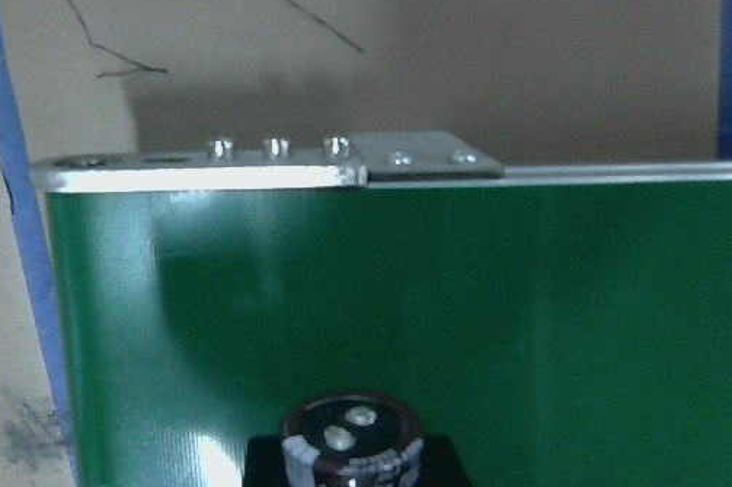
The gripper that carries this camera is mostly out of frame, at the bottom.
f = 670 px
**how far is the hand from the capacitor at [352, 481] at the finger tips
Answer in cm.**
roughly 3.1 centimetres

